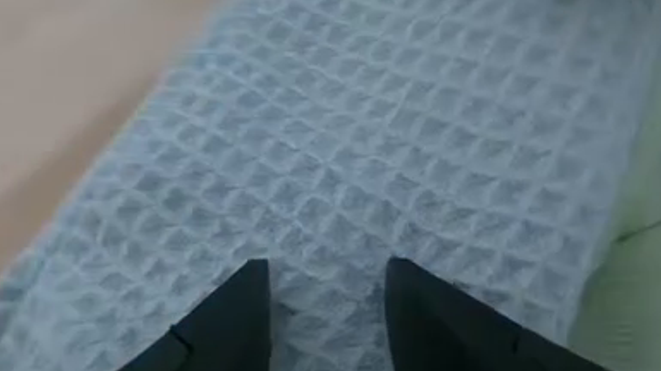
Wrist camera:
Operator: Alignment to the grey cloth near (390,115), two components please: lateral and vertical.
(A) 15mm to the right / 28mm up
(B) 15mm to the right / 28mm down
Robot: A
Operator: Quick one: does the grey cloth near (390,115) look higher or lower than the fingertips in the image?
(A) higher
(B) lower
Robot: A
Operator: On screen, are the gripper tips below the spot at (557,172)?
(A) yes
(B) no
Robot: A
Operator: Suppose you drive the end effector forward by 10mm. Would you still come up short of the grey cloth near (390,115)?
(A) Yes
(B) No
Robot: A
